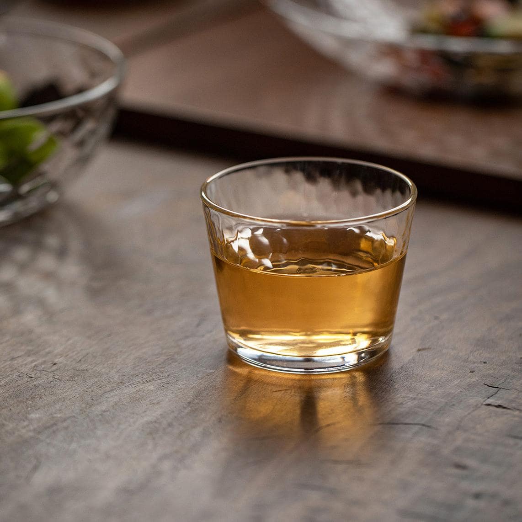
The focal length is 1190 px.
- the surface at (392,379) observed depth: 47.0 cm
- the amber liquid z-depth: 45.4 cm
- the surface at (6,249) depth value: 59.9 cm
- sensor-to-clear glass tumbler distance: 46.8 cm
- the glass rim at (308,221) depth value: 45.1 cm
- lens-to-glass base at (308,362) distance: 46.7 cm
